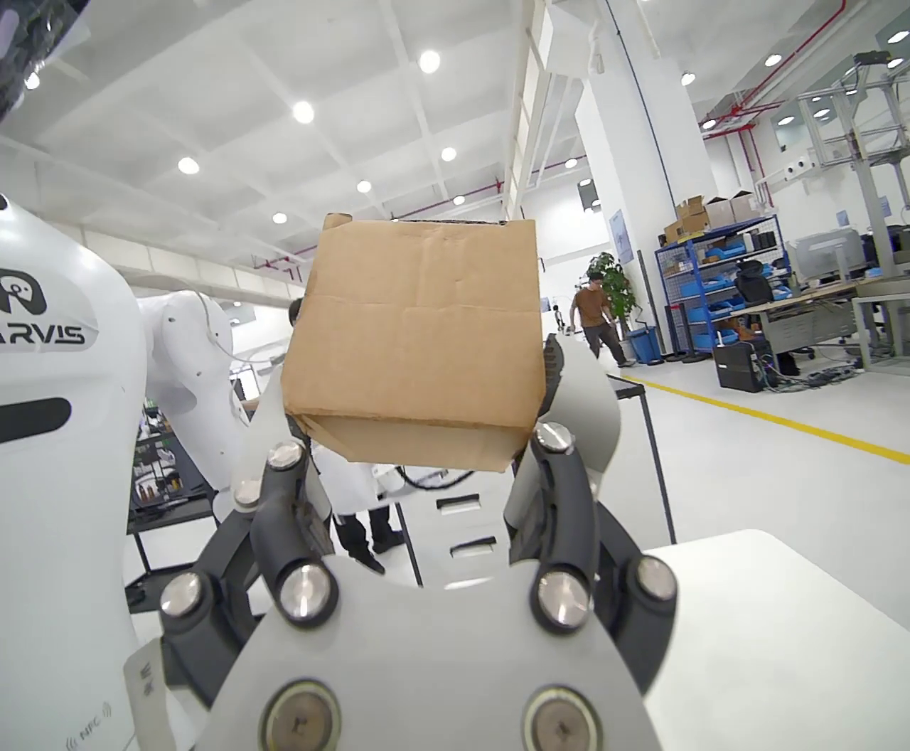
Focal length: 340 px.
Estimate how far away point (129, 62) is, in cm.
294.2
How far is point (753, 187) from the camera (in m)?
5.446
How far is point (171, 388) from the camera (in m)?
0.426
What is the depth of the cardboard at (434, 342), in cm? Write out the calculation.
Real size ≈ 7.8 cm
Opposite edges: (291, 338), (541, 346)
Size in pixels = √((541 - 291)² + (346 - 338)²) = 250 px
Depth = focal length · real size / size in pixels = 340 · 7.8 / 250 = 10.6 cm
